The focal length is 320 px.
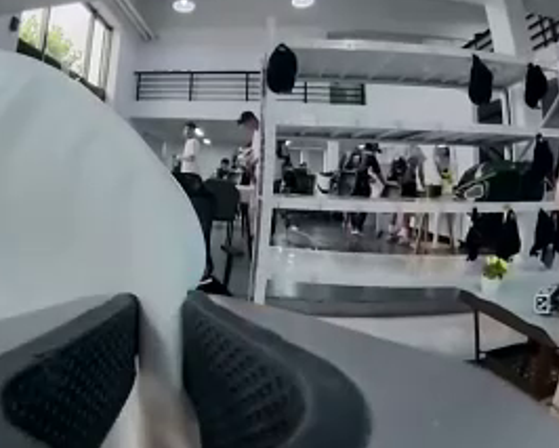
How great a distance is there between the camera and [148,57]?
5.512 meters

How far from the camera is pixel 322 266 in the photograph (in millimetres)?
2110

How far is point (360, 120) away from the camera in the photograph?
1.813 meters

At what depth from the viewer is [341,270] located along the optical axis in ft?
6.743

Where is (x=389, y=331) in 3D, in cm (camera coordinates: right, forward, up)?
(79.2, 241.0, -76.3)

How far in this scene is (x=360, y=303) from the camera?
2672 millimetres

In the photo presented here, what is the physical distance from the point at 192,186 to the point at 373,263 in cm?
136.2

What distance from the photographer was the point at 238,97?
5.957m

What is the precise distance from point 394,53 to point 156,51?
5.443 m

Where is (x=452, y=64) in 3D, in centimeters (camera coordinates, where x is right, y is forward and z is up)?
(121.2, 196.7, 95.0)

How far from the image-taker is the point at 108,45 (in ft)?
16.844

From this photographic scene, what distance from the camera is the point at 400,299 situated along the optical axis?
281.1 centimetres

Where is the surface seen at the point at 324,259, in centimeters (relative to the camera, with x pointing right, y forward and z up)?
(29.6, 224.9, -23.5)

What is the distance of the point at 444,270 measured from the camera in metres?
2.138
